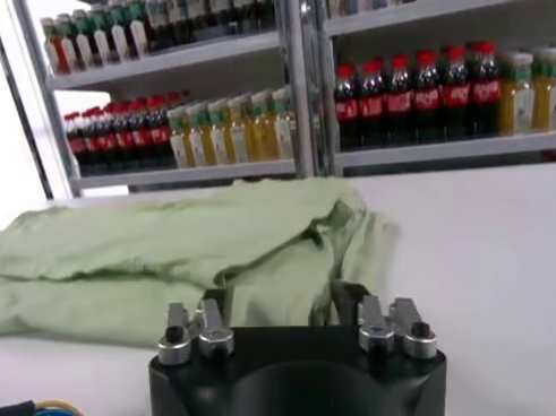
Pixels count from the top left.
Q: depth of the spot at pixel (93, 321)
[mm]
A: 284 millimeters
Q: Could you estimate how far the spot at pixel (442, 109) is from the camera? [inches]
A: 39.7 inches
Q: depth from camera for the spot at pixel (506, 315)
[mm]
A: 230 millimeters
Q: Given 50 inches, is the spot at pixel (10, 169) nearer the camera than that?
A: no
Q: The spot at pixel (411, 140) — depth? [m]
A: 1.051 meters
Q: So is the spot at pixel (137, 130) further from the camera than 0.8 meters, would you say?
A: yes
